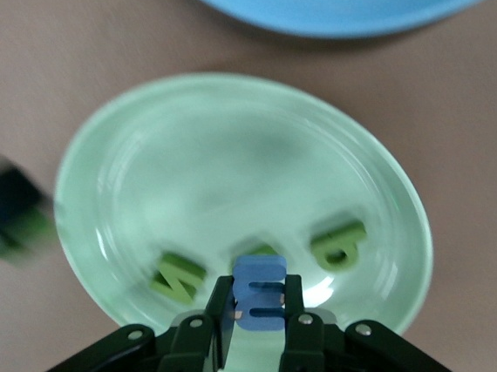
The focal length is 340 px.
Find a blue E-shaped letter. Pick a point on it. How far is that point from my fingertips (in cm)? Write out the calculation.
Where the fingertips would meet: pixel (258, 294), depth ≈ 16.4 cm
Blue E-shaped letter: pixel (260, 303), depth ≈ 14.9 cm
Ahead = object depth - fingertip depth = 14.9 - 16.4 = -1.5 cm
Right of the fingertips ≈ 0.2 cm
Down from the fingertips ≈ -0.1 cm
Straight-line distance = √(ahead² + right² + down²) = √((-1.5)² + 0.2² + (-0.1)²) = 1.5 cm
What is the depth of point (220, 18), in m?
0.15
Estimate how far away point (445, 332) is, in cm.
22.6
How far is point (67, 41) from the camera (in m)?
0.16
